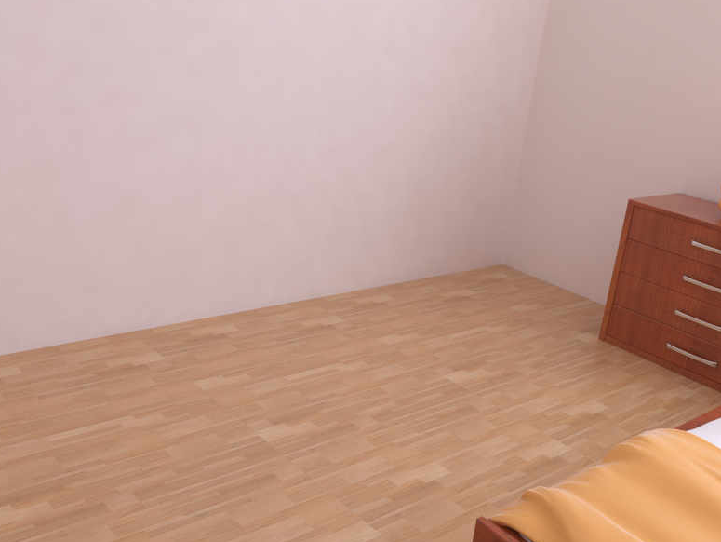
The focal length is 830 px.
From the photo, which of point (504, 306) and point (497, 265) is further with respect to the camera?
point (497, 265)

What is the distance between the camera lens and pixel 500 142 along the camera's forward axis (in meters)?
4.09

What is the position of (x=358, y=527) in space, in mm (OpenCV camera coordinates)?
(-4, 647, 2102)

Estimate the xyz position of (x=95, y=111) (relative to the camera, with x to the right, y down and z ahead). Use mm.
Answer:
(-868, -523, 2703)

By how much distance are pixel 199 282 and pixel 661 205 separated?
1.86 metres

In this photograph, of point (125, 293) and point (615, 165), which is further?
point (615, 165)

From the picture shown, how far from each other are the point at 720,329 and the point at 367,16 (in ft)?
6.02

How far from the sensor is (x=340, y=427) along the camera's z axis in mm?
2565

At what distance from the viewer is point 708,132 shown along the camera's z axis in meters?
3.47

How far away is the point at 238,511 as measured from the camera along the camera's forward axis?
211 centimetres

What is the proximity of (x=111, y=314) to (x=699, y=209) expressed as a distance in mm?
2328

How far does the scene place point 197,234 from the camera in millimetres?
3109

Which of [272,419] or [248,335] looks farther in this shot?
[248,335]

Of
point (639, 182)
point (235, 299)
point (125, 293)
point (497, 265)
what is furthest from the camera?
point (497, 265)

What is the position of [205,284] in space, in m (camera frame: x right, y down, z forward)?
(-0.60, 0.05, 3.21)

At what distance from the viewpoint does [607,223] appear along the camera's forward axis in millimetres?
3898

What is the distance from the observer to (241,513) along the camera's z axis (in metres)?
2.10

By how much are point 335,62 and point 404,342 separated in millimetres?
1142

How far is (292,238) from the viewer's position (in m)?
3.42

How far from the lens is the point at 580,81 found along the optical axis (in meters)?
3.91

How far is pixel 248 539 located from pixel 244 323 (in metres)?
1.33

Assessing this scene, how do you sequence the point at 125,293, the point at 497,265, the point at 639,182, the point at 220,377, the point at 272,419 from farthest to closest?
the point at 497,265 → the point at 639,182 → the point at 125,293 → the point at 220,377 → the point at 272,419

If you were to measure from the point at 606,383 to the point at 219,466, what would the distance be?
1554 mm
